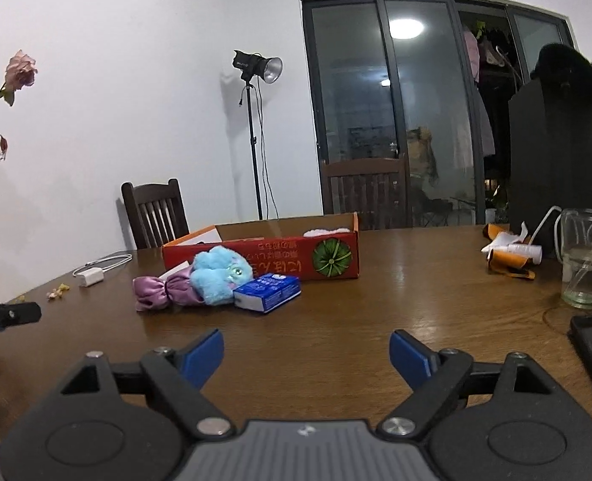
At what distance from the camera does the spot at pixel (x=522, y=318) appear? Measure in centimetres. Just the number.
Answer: 26.2
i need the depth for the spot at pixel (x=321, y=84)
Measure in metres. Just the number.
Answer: 2.064
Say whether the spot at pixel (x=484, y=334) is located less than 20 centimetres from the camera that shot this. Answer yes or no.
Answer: no
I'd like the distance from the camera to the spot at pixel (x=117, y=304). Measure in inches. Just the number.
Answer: 17.7
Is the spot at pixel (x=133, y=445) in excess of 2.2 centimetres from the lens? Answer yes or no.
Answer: yes
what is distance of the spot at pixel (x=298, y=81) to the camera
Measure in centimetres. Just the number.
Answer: 198.5
